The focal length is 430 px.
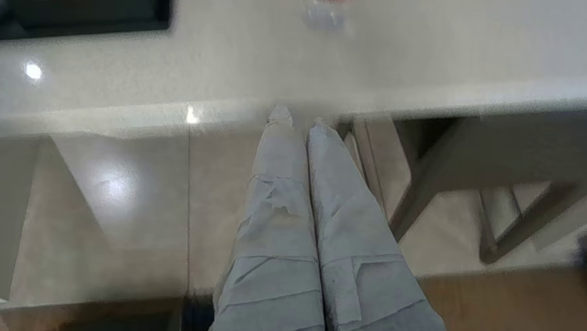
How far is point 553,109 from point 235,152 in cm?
107.8

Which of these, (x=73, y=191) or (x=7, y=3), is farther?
(x=73, y=191)

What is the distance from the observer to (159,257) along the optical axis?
133.2cm

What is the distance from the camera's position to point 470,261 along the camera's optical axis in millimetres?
1260

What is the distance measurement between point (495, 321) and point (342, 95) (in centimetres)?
97.8

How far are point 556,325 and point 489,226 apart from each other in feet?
0.992

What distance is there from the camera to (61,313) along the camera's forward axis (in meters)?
1.220

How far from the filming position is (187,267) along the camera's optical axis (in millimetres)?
1324

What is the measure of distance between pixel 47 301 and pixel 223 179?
65.4cm

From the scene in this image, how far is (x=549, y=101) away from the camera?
1.731ft

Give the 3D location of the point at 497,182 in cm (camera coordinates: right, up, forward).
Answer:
(33.8, -2.9, 73.7)

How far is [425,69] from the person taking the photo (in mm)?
521

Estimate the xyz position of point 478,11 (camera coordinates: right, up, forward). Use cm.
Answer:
(23.8, 19.9, 56.8)

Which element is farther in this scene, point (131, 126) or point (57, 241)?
point (57, 241)

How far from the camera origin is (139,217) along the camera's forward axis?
138.0 cm

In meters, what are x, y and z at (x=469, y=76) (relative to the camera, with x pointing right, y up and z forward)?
(0.207, 0.105, 0.519)

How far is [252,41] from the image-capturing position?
528mm

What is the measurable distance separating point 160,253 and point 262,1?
99.7 centimetres

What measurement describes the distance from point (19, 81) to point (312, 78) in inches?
13.48

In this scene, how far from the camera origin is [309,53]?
1.727ft
